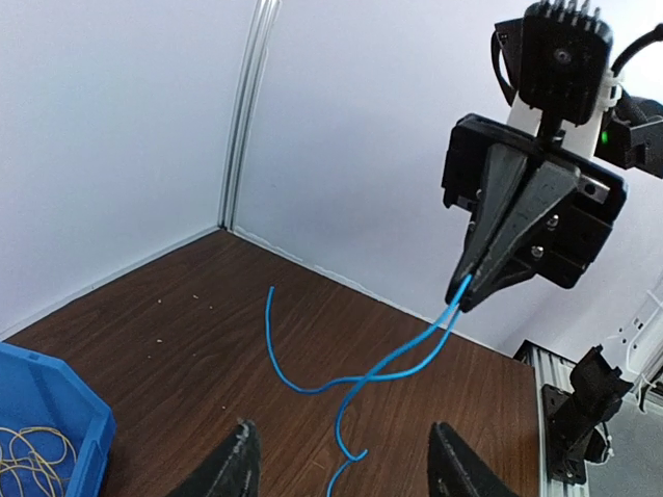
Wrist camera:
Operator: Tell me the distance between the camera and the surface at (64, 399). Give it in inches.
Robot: It's about 9.3 inches away.
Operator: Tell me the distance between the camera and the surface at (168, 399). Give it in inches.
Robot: It's about 13.7 inches away.
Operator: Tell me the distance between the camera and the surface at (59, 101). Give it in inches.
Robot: It's about 13.2 inches away.
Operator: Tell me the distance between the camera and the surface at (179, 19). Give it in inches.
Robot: It's about 17.6 inches away.
